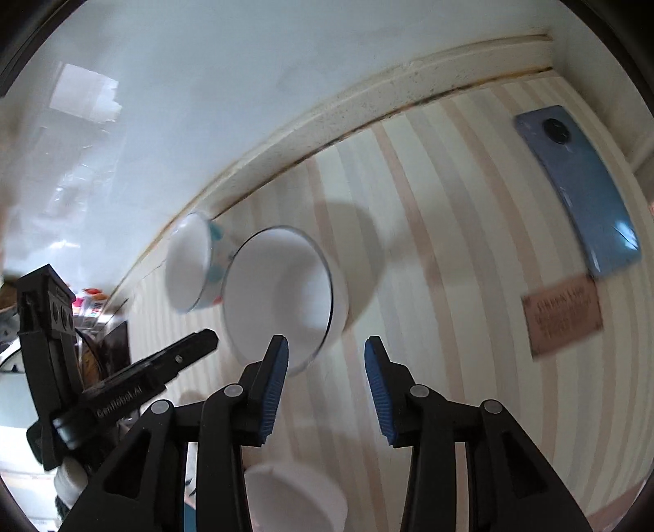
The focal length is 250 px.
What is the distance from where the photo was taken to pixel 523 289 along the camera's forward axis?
0.14 m

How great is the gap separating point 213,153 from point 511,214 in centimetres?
27.2

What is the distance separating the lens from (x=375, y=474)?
6.79 inches

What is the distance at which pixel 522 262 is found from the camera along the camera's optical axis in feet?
0.46

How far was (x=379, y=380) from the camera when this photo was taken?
87mm

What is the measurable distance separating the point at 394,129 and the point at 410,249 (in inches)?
4.53

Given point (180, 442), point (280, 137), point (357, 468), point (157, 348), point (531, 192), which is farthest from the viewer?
point (157, 348)

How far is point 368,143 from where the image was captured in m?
0.21

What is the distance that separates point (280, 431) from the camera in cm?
22.6

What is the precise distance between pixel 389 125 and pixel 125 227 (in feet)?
1.21

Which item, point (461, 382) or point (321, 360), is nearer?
point (461, 382)

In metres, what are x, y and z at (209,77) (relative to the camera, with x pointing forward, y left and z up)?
(0.131, 0.090, 0.151)

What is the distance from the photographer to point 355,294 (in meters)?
0.20

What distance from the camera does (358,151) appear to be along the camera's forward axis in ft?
0.70

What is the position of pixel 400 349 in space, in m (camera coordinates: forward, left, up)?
(0.180, -0.054, -0.055)

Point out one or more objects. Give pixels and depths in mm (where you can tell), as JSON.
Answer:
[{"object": "dark-rimmed bowl", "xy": [282, 295], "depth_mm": 215}, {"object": "brown card", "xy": [562, 315]}, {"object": "blue phone", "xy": [580, 188]}]

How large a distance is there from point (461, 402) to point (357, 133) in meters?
0.25

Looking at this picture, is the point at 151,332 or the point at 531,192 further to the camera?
the point at 151,332
